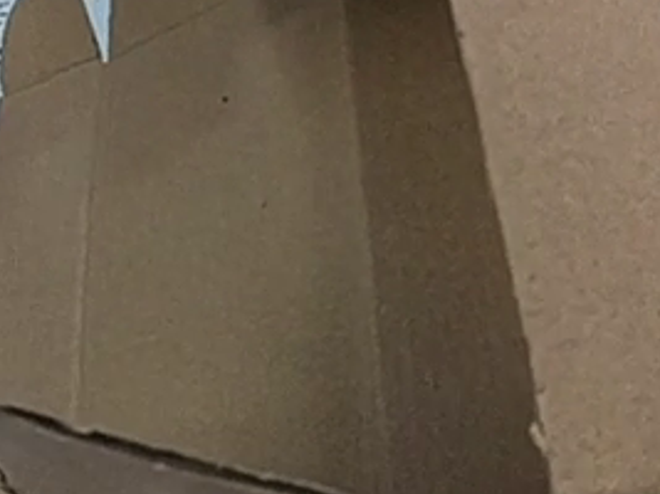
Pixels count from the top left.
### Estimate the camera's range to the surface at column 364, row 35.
roughly 22.1 cm

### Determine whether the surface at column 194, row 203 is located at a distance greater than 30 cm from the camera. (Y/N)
N

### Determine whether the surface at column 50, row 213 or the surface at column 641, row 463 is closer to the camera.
the surface at column 641, row 463

